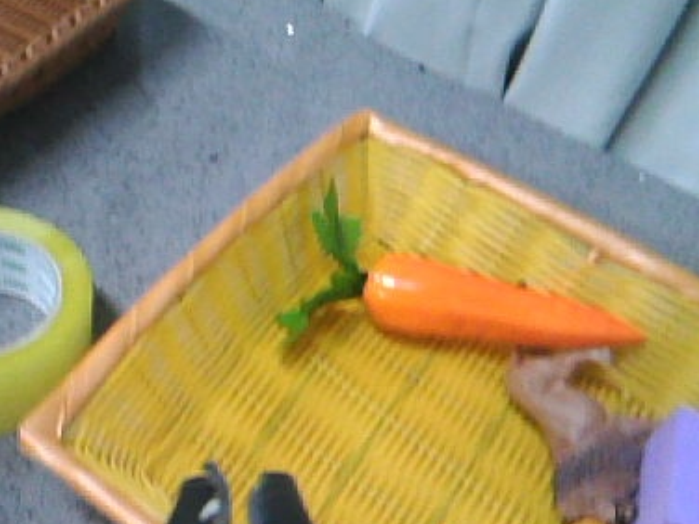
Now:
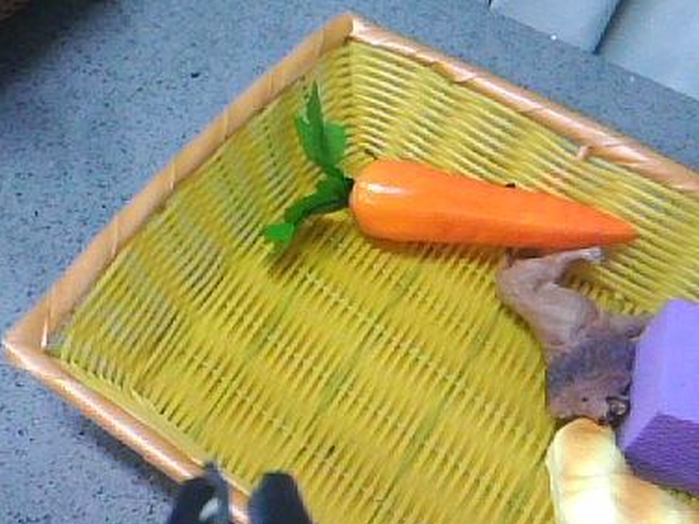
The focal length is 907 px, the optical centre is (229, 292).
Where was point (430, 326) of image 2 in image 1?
[439, 419]
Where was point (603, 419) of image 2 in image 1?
[610, 522]
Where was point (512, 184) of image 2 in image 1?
[523, 283]
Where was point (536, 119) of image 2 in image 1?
[548, 222]
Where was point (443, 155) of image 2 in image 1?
[455, 250]
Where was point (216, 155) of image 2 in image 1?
[234, 244]
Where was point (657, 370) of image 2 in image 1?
[664, 478]
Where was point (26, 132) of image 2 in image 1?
[48, 210]
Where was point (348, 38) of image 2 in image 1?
[366, 134]
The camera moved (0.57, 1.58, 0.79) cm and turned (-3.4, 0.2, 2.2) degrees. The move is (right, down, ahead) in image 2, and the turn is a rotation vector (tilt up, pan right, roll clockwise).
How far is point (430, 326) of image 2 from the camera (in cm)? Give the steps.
In image 1: (439, 419)
Lens distortion: small
Corrected for the turn = (439, 419) rotated by (3.4, -0.2, -2.2) degrees = (438, 356)
Shift in y = 356 - 326 = 30 px
Pixels from centre = 356 - 292 = 64 px
Depth = (focal length * move down - pixels from centre * move ahead) / shift = (907 * 1.58 - 64 * 0.79) / 30 = (1433.06 - 50.56) / 30 = 1382.5 / 30 = 46.1 cm
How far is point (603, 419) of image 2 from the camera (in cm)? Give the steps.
In image 1: (610, 522)
Lens distortion: small
Corrected for the turn = (610, 522) rotated by (3.4, -0.2, -2.2) degrees = (609, 451)
Shift in y = 451 - 419 = 32 px
Pixels from centre = 451 - 292 = 159 px
Depth = (focal length * move down - pixels from centre * move ahead) / shift = (907 * 1.58 - 159 * 0.79) / 32 = (1433.06 - 125.61) / 32 = 1307.45 / 32 = 40.9 cm
